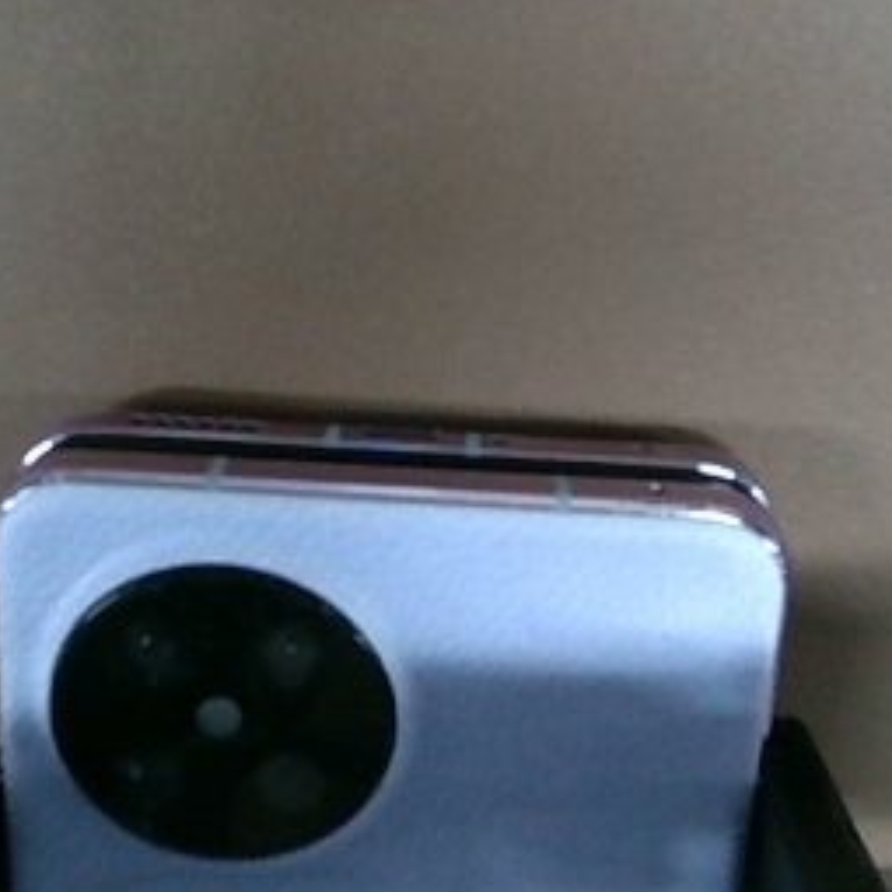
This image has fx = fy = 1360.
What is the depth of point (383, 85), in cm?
12.6
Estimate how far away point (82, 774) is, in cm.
12.8
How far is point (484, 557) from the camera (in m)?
0.123
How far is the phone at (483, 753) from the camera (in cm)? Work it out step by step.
Real size ≈ 7.2 cm
Edges: (1, 753), (757, 753)
Apparent size = 757 - 1 = 756 px
Depth = focal length * real size / apparent size = 1360 * 7.2 / 756 = 13.0 cm
